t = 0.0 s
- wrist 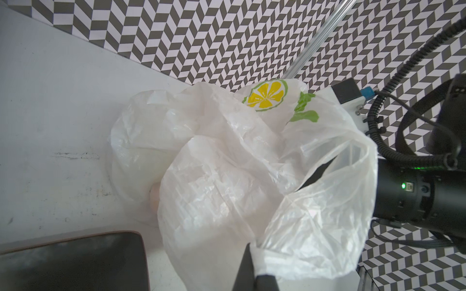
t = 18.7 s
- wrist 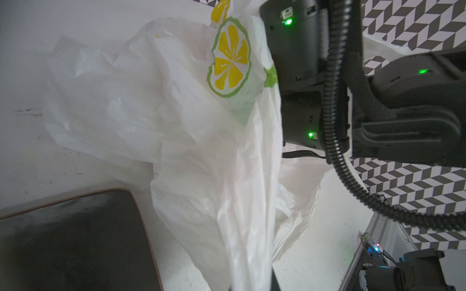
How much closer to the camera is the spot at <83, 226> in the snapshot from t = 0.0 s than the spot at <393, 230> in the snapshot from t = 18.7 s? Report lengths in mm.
316 millimetres
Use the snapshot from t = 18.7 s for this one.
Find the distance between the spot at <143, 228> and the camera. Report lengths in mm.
169 millimetres
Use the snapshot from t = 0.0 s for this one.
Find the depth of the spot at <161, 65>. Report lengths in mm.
450 millimetres
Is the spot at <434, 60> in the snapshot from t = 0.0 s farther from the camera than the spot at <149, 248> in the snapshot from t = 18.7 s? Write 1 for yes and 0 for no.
1
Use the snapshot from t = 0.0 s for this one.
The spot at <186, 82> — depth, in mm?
520 millimetres
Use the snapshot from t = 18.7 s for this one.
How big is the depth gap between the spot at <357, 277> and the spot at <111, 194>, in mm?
157 millimetres
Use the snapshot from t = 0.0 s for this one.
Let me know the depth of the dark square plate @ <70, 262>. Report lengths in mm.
142 millimetres
